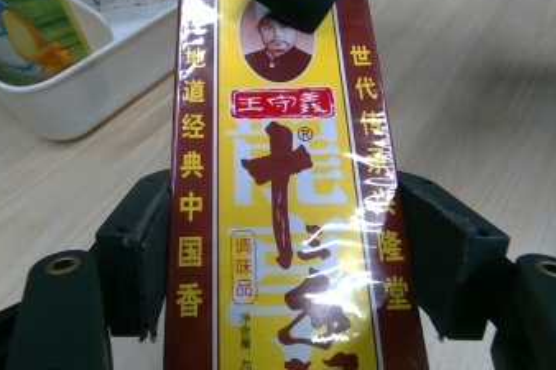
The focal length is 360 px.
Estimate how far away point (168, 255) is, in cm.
7.4
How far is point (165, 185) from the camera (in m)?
0.08
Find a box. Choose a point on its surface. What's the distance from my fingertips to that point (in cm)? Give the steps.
Where the fingertips would meet: pixel (282, 196), depth ≈ 11.4 cm
Box: pixel (291, 291), depth ≈ 7.2 cm
Forward = object depth - fingertip depth = 7.2 - 11.4 = -4.2 cm
Right of the fingertips ≈ -0.1 cm
Down from the fingertips ≈ 1.7 cm
Distance = √(forward² + right² + down²) = √((-4.2)² + (-0.1)² + 1.7²) = 4.5 cm
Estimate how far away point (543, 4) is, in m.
0.31
